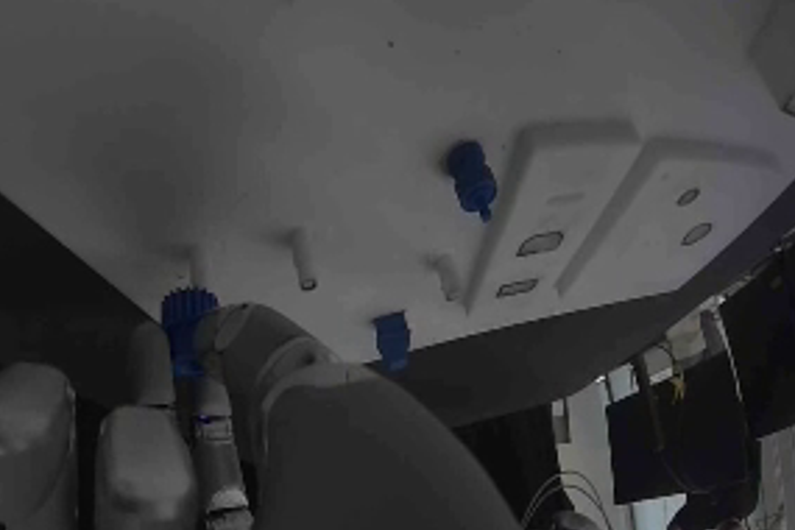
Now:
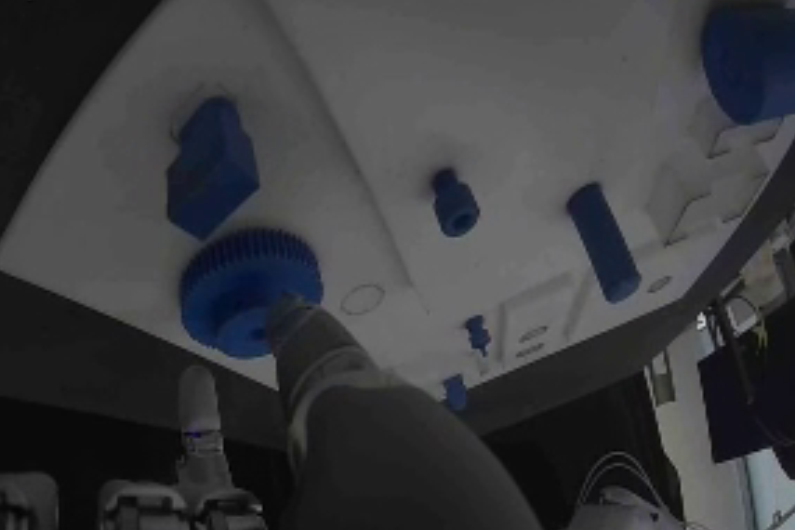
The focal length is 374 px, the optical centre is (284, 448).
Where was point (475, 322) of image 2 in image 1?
[471, 151]
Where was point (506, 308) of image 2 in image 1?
[530, 140]
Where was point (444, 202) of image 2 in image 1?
moved
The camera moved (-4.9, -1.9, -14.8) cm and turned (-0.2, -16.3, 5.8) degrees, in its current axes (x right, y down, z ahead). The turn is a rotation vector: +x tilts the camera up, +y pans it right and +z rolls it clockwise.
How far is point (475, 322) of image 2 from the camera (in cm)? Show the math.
Match in image 1: (471, 151)
Lens distortion: too large to triangulate
Depth ≈ 22.9 cm
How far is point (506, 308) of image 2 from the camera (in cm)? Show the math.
Match in image 1: (530, 140)
Lens distortion: too large to triangulate
Depth ≈ 21.7 cm
